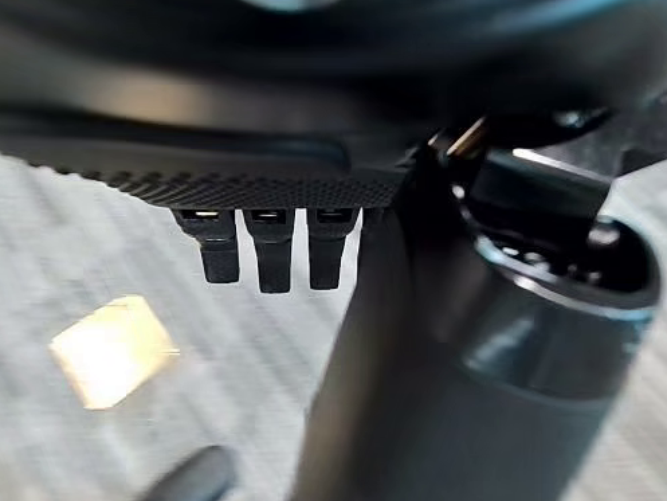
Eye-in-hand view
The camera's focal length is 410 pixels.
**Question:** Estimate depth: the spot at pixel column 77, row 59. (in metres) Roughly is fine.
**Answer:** 0.05

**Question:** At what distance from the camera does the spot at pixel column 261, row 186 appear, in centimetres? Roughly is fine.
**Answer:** 8

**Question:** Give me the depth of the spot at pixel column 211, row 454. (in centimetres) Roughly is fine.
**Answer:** 60

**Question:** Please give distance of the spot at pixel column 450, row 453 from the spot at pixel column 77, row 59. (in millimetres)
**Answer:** 79

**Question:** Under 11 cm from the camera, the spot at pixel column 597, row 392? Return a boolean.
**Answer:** True

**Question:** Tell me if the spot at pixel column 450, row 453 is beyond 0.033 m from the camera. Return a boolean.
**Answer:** True

